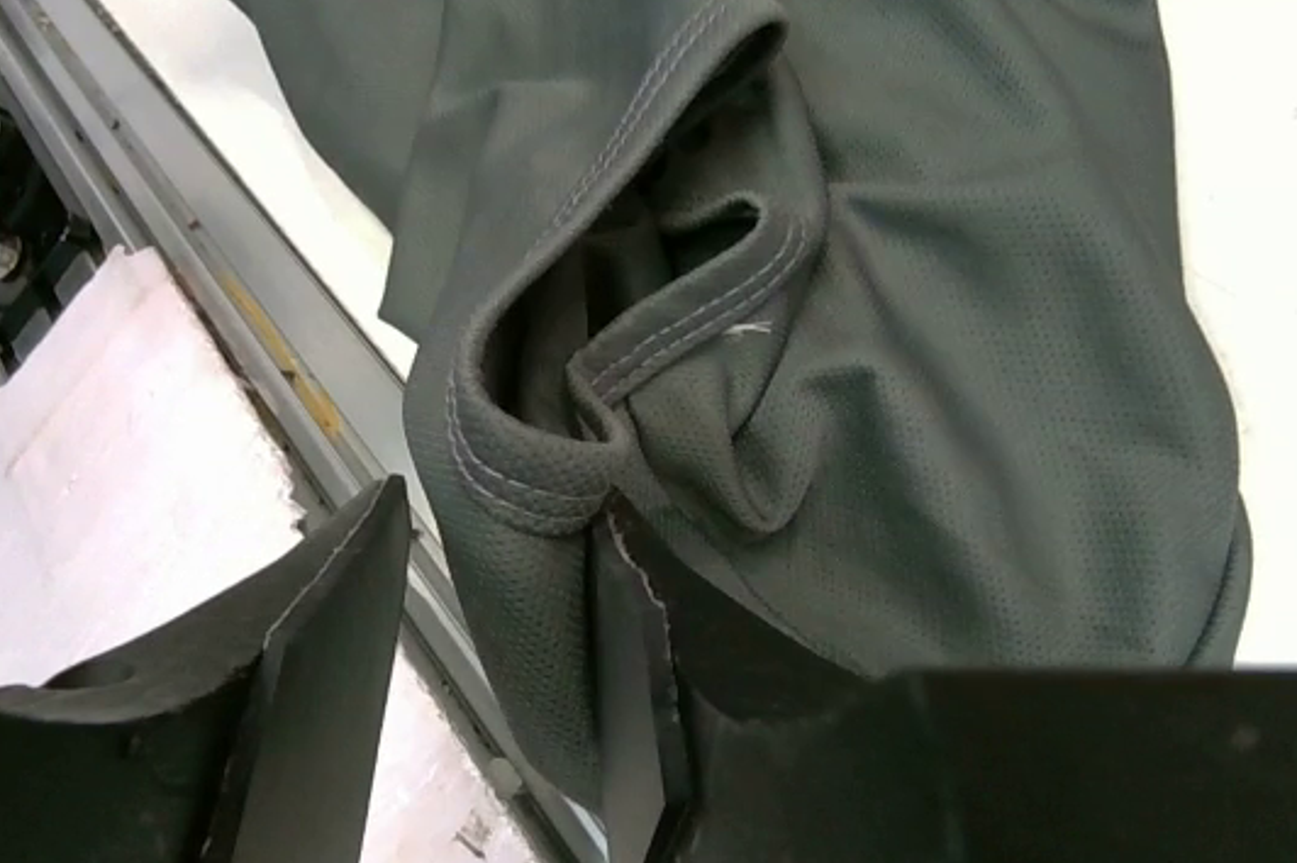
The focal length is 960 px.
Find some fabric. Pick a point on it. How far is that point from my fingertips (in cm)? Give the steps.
Where the fingertips would meet: at (494, 503), depth ≈ 14.9 cm
Fabric: at (747, 115), depth ≈ 17.6 cm
Forward = object depth - fingertip depth = 17.6 - 14.9 = 2.7 cm
Right of the fingertips ≈ 4.6 cm
Down from the fingertips ≈ -6.9 cm
Straight-line distance = sqrt(forward^2 + right^2 + down^2) = sqrt(2.7^2 + 4.6^2 + (-6.9)^2) = 8.7 cm
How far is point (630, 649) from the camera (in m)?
0.09
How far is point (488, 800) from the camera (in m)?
0.21
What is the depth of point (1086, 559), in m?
0.15
